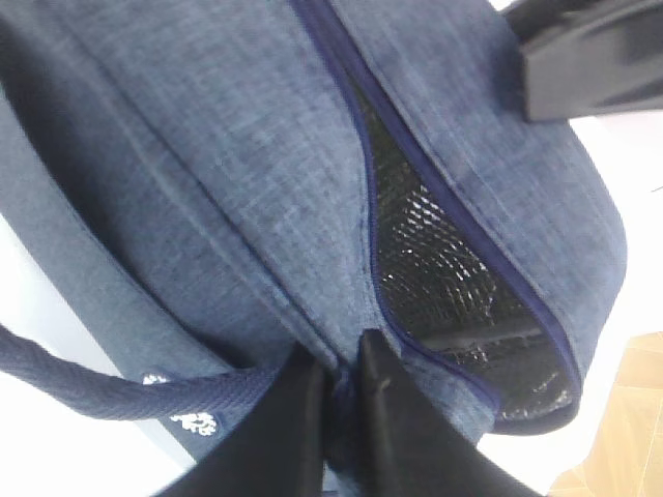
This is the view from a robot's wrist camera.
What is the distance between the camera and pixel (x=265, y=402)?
8.7cm
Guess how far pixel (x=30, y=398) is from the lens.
22.1cm
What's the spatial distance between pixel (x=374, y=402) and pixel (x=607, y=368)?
44.1cm
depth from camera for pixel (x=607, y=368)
44.8cm
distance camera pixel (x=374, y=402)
8.5cm
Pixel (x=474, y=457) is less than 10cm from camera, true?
yep
